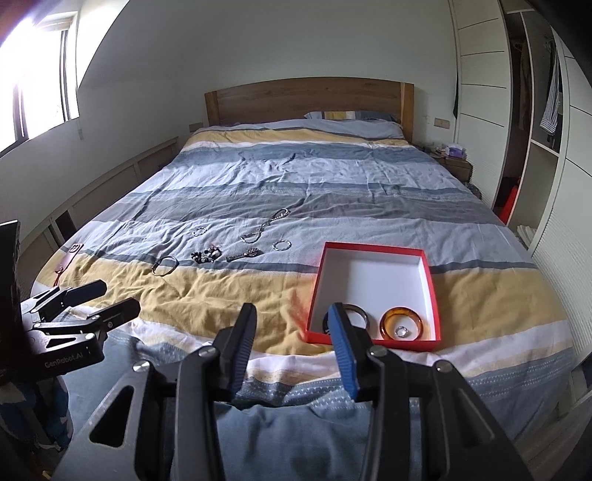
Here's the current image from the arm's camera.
Prompt: Find the distance between pixel (212, 286) and the camera.
A. 222 mm
B. 119 mm
C. 417 mm
Response: C.

Prompt: Find the distance between pixel (204, 272) and the camera.
A. 901 mm
B. 234 mm
C. 459 mm
Response: C.

Prompt: Find the distance between pixel (485, 217) and the camera.
A. 548 mm
B. 1125 mm
C. 130 mm
D. 267 mm
Response: A.

Prompt: Find the distance between pixel (333, 371) and the camera.
A. 188 mm
B. 130 mm
C. 271 mm
D. 390 mm
Response: C.

Prompt: Find the distance between pixel (296, 242) and the camera.
A. 519 mm
B. 257 mm
Response: A.

